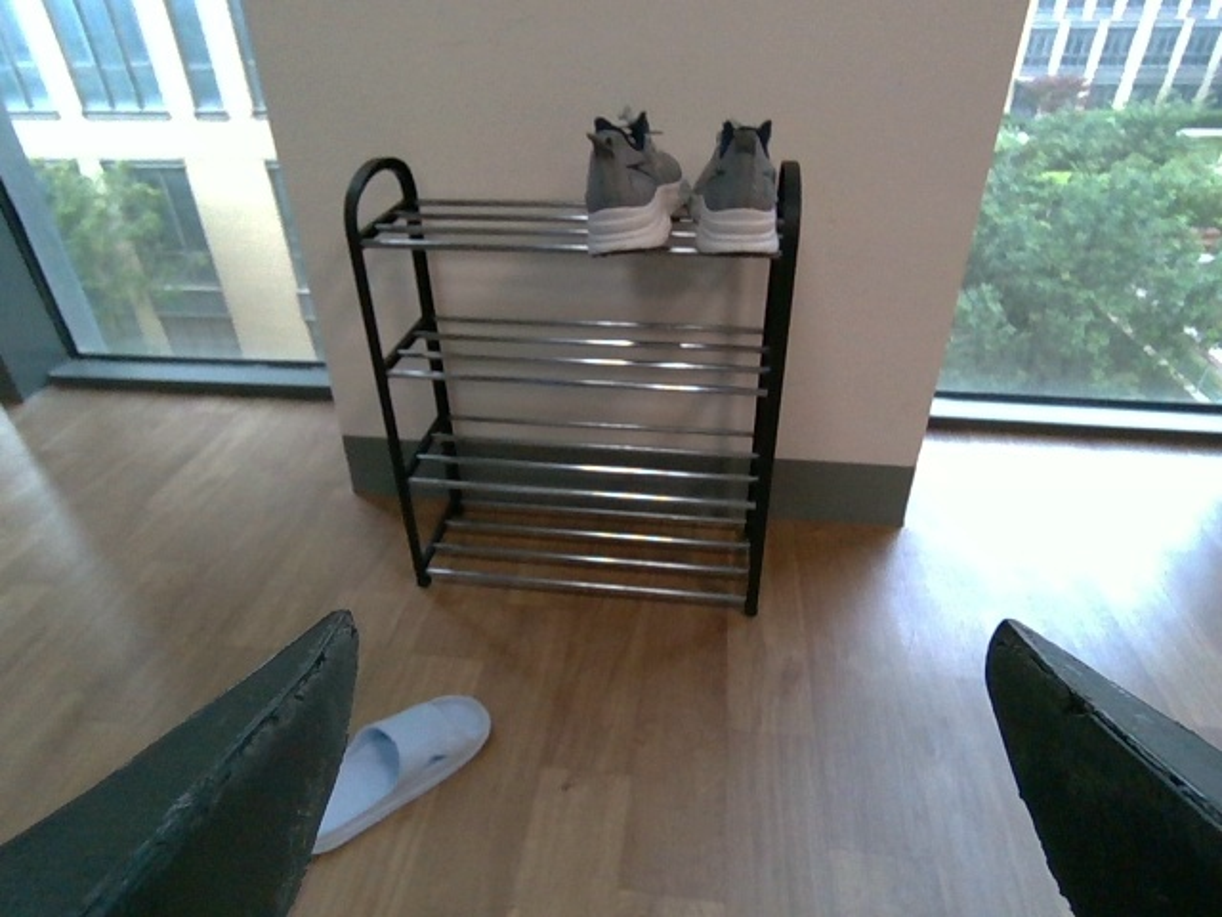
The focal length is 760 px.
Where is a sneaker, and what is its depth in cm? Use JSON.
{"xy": [736, 186], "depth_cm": 72.3}
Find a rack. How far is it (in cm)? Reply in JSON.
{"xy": [608, 526], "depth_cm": 116.3}
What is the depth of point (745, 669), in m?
0.97
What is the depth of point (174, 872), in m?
0.06
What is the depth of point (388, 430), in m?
1.03
